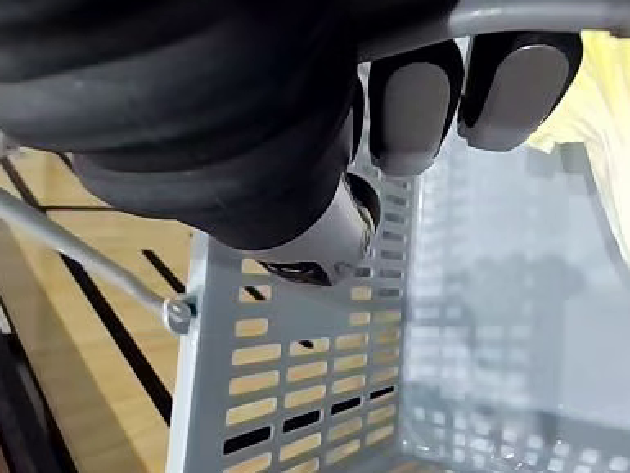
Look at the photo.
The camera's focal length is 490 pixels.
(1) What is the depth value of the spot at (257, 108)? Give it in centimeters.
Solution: It's 6.0 centimeters away.
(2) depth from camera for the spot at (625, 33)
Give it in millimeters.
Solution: The spot at (625, 33) sits about 68 millimeters away.
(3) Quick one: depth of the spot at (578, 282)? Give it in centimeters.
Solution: About 29.9 centimeters.
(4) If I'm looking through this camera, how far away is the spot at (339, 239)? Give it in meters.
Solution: Around 0.098 meters.
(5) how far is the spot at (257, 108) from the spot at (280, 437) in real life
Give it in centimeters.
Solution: Close to 24.3 centimeters.
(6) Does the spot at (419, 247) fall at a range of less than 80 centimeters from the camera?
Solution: yes
